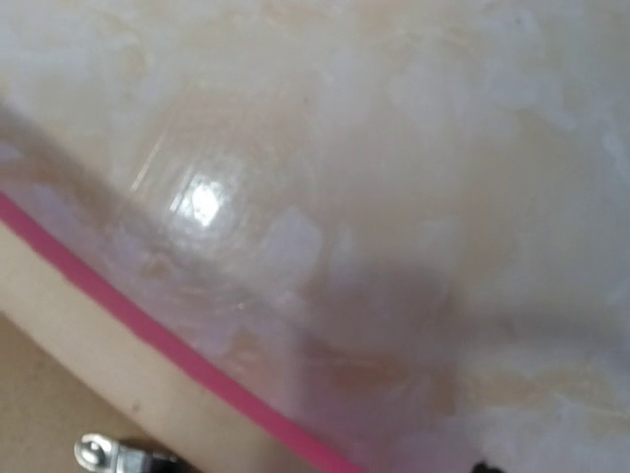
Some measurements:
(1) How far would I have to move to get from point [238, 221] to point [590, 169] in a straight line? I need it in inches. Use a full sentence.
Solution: In the real scene, point [238, 221] and point [590, 169] are separated by 3.5 in, point to point.
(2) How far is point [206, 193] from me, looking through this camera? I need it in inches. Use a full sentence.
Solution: The estimated depth of point [206, 193] from the camera is 4.4 in.
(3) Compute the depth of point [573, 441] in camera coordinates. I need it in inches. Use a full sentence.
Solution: The distance between the camera and point [573, 441] comes out to 4.4 in.
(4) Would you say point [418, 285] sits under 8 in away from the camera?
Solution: Yes.
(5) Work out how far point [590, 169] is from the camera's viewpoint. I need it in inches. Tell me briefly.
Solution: The camera is separated from point [590, 169] by 4.6 in.
